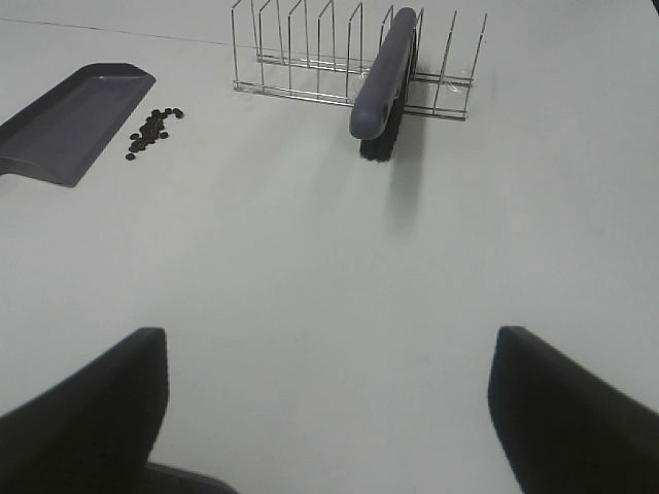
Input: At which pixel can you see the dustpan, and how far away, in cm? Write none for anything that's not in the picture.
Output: (72,118), 61.7 centimetres
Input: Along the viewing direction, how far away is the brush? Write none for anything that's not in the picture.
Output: Approx. 44.5 centimetres
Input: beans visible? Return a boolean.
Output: True
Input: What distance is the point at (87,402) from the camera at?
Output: Approx. 8.3 centimetres
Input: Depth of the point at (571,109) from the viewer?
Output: Approx. 64.1 centimetres
